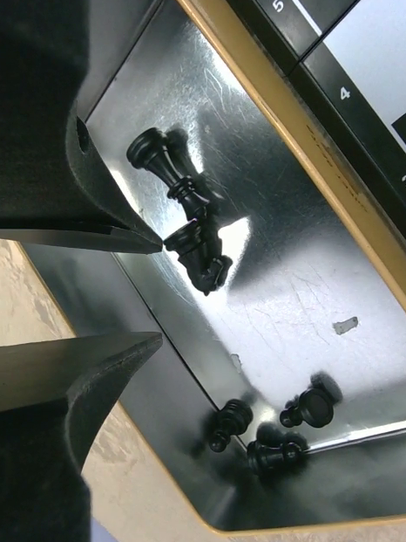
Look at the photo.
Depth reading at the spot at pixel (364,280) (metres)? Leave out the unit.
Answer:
0.138
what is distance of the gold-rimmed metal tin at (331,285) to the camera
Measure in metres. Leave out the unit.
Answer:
0.145
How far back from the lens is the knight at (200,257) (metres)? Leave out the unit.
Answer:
0.164
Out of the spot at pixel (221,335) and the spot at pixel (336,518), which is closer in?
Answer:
spot at pixel (336,518)
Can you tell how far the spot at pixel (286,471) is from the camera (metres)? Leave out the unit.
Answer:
0.166
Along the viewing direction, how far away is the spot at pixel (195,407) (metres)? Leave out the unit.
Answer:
0.184
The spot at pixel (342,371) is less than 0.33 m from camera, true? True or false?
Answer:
True
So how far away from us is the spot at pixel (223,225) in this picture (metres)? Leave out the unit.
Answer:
0.162
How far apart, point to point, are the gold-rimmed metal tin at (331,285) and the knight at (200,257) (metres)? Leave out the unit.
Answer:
0.055
